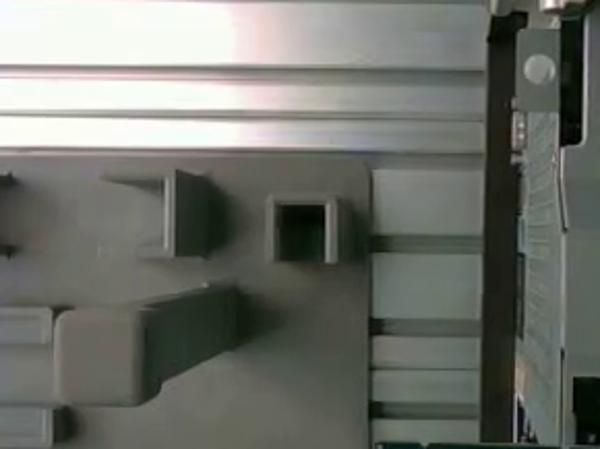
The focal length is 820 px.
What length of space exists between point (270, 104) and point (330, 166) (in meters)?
0.04

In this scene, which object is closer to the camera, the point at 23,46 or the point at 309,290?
the point at 309,290

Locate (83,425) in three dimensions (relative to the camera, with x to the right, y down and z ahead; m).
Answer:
(-0.101, 0.095, 0.409)

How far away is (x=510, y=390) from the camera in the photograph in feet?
1.19

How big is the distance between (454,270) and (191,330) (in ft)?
0.42

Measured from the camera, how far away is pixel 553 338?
23.4cm

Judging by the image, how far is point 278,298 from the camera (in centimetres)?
39.5

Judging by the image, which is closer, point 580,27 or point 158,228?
point 580,27

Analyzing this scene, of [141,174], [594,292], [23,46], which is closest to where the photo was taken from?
[594,292]

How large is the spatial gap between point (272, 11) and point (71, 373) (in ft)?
0.69

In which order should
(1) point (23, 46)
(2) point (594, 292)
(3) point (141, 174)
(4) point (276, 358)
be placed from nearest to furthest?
(2) point (594, 292)
(3) point (141, 174)
(4) point (276, 358)
(1) point (23, 46)

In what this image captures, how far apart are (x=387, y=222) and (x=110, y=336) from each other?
0.548ft

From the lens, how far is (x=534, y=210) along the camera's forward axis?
0.969ft

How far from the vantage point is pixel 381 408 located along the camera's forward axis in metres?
0.39

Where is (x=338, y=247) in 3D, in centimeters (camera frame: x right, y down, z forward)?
(1.7, 1.0, 35.5)

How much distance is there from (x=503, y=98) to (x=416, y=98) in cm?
4.5

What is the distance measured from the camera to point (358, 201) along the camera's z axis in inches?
15.35

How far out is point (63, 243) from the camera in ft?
1.35

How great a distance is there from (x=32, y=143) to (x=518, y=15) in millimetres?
241

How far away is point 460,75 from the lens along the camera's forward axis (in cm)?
38.6

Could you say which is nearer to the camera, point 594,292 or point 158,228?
point 594,292

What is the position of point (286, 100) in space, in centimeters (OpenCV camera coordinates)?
(-0.5, -5.9, 40.1)

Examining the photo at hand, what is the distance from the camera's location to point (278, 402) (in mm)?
394
